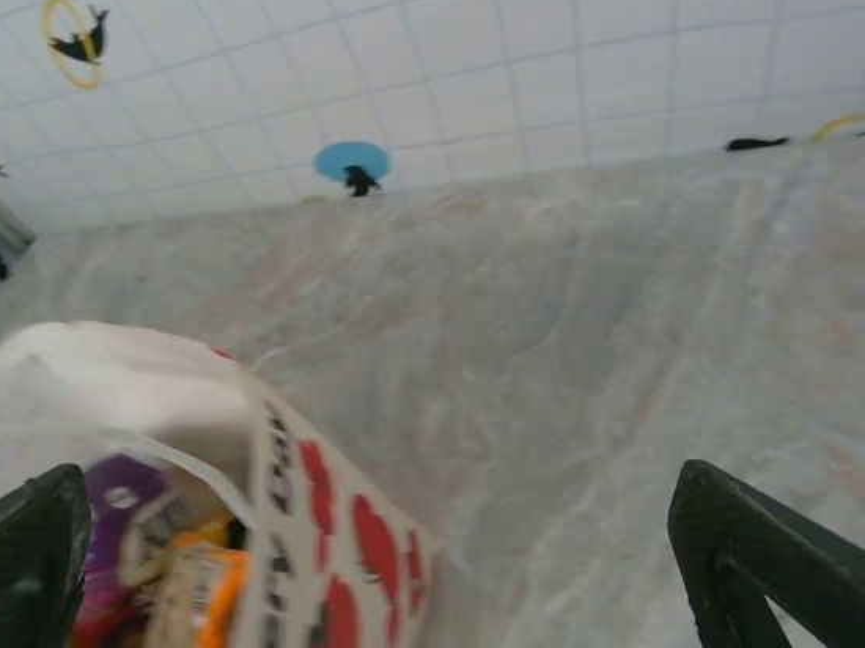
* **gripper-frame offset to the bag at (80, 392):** left: 15.6 centimetres, then down: 12.6 centimetres, then forward: 19.1 centimetres
